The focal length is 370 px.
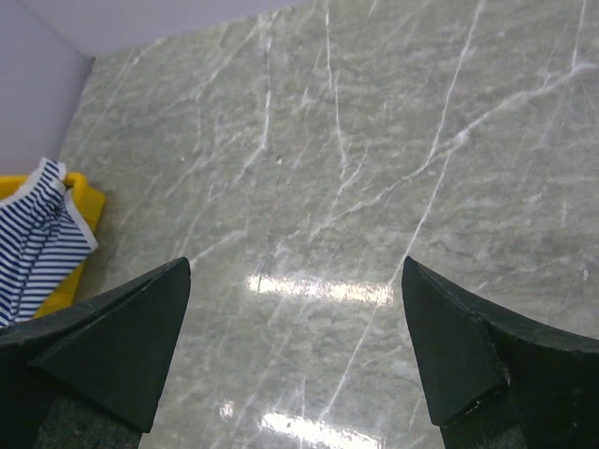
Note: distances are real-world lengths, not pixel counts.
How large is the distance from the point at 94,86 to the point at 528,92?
0.79 metres

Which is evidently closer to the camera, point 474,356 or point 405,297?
point 474,356

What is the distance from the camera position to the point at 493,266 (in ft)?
1.20

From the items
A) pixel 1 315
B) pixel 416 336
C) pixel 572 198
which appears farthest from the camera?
pixel 1 315

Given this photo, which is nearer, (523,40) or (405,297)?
(405,297)

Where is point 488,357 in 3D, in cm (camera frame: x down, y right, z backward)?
(2.9, 3.8, -7.7)

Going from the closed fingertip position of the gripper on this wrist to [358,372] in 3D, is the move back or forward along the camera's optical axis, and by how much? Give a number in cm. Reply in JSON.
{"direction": "forward", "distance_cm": 23.2}

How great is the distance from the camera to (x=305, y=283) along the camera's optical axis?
43.5 cm

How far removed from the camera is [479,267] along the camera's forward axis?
14.52 inches

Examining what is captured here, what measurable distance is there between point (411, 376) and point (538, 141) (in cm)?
27.8

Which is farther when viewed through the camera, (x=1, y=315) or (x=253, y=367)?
(x=1, y=315)

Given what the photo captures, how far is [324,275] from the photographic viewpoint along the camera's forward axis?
43.0 centimetres

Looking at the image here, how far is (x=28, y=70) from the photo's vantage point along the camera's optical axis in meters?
0.72

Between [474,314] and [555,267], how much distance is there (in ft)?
1.06

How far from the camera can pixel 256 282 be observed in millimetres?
461

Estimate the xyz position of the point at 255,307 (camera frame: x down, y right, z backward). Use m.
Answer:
(0.104, -0.062, -0.450)

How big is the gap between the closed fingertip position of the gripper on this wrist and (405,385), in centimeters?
27.4

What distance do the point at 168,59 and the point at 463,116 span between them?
1.780 feet

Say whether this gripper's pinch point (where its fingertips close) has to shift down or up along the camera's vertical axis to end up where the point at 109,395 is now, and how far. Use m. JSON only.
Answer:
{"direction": "down", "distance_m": 0.024}

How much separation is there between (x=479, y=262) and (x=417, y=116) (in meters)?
0.19

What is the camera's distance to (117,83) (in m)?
0.72

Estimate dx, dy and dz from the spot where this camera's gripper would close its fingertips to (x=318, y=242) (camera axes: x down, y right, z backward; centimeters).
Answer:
(0.6, 1.9, -29.6)

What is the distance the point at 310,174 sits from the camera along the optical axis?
1.582 ft

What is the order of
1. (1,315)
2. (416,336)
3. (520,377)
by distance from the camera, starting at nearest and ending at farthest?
(520,377) → (416,336) → (1,315)

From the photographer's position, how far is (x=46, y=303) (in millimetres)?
522

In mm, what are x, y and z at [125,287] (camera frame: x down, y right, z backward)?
(19, -54, -110)

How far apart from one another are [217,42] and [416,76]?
0.37 meters
